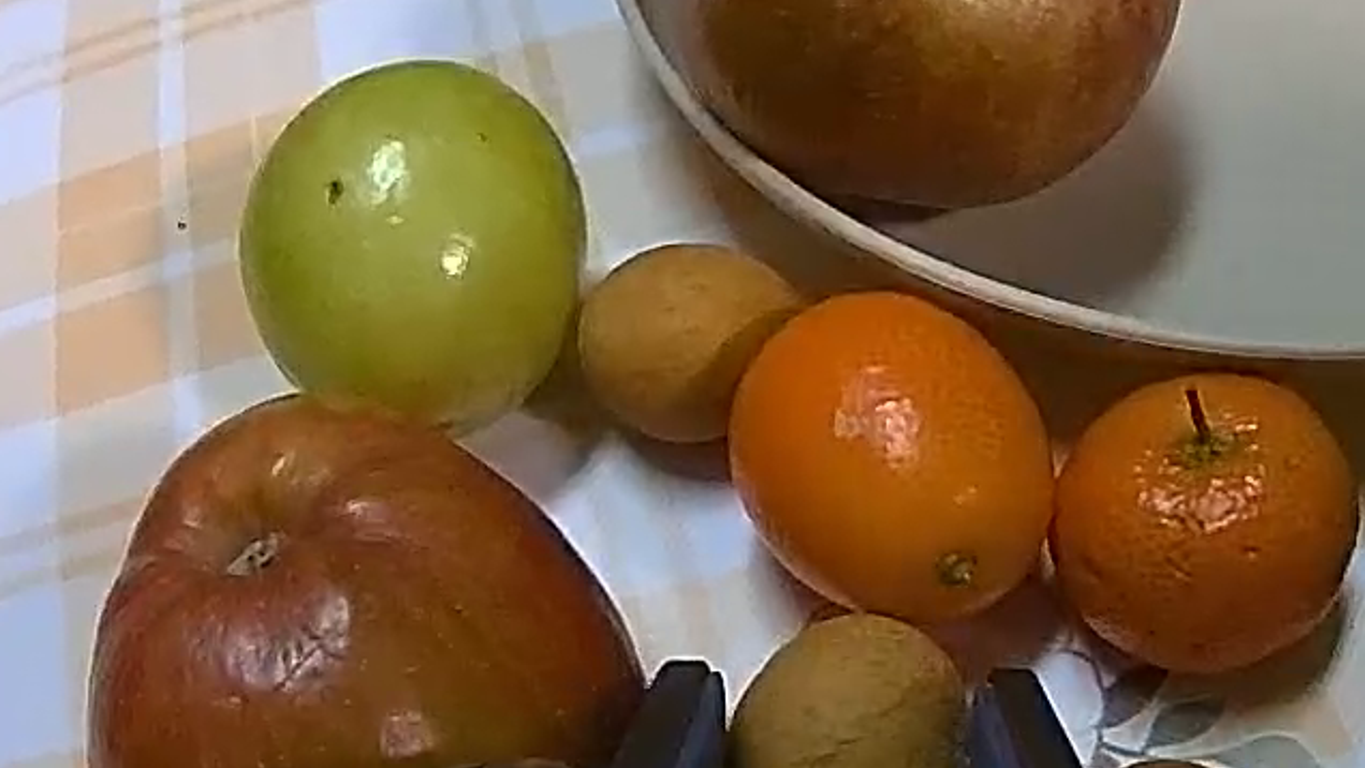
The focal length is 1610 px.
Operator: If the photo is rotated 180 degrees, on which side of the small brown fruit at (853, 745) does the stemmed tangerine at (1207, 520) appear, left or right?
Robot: left
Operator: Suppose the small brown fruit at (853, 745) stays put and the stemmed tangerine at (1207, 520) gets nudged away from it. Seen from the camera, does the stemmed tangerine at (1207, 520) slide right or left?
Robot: right
